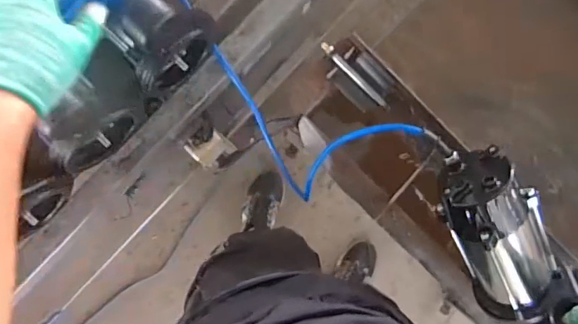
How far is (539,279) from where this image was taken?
0.56m

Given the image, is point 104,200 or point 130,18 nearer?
point 130,18

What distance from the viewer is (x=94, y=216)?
4.638 feet

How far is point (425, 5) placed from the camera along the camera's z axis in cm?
113.0

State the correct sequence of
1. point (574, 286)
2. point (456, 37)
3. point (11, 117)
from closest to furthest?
point (11, 117)
point (574, 286)
point (456, 37)

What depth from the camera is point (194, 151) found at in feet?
2.50

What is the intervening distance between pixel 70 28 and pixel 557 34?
0.92 meters

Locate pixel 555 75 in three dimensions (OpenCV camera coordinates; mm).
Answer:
(583, -189, 977)

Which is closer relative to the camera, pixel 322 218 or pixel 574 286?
pixel 574 286

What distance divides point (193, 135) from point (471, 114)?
75.8 centimetres

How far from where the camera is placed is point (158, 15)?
0.49 metres

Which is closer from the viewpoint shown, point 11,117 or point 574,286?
point 11,117

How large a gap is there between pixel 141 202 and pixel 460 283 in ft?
3.26

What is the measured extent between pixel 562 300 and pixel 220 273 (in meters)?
0.44

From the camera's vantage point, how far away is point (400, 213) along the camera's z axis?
2.152ft

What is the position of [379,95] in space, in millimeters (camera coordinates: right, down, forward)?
(126, -91, 640)

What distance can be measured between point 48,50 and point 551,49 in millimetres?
954

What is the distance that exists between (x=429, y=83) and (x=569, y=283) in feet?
2.47

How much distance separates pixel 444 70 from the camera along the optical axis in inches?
46.51

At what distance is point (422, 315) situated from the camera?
144.0 cm

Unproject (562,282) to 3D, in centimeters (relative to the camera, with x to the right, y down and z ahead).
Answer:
(34.8, 15.4, 56.6)

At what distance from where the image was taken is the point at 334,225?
1.44 meters

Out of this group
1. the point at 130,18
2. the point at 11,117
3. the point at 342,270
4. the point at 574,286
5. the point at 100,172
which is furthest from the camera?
the point at 342,270
